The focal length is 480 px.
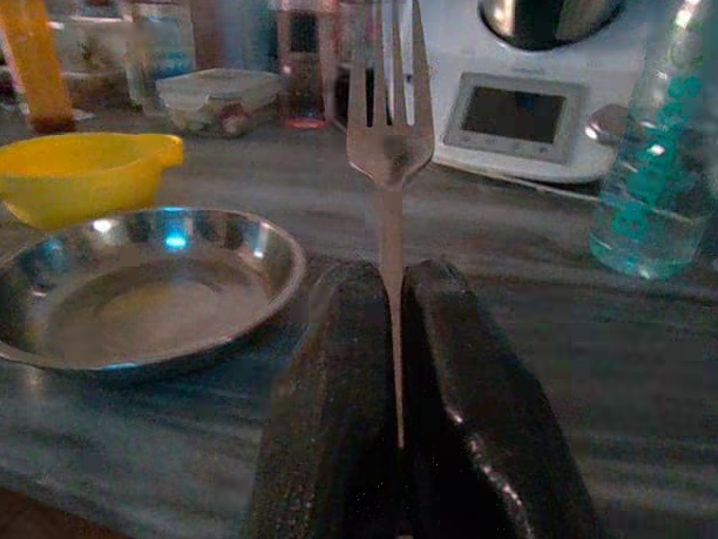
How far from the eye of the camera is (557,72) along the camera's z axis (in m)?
0.453

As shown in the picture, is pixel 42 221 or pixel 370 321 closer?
pixel 370 321

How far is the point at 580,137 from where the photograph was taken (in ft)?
1.415

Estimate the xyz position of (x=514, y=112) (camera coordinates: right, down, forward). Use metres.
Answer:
(0.150, -0.152, 0.456)

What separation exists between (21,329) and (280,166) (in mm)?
305

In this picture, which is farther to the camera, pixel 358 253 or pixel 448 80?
pixel 448 80

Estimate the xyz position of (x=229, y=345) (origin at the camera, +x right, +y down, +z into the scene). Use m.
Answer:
(-0.059, 0.035, 0.220)

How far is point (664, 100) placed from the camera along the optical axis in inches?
10.71

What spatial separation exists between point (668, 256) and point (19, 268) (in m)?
0.386

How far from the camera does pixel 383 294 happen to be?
7.9 cm

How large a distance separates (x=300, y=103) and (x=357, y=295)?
23.76 inches

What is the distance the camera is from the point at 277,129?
2.019 feet

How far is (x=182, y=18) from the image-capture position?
61.2 centimetres

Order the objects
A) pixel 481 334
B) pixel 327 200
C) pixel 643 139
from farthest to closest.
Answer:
pixel 327 200, pixel 643 139, pixel 481 334

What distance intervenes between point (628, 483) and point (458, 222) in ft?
0.789

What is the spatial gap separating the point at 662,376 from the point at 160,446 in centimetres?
23.4

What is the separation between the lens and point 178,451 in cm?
18.8

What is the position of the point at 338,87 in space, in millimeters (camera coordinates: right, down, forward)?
(-28, -242, 631)

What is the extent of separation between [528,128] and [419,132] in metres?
0.364

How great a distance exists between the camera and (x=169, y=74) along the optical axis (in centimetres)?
64.3

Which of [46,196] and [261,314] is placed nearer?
[261,314]

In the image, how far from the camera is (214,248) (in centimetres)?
30.4

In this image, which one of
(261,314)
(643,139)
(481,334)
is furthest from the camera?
(643,139)
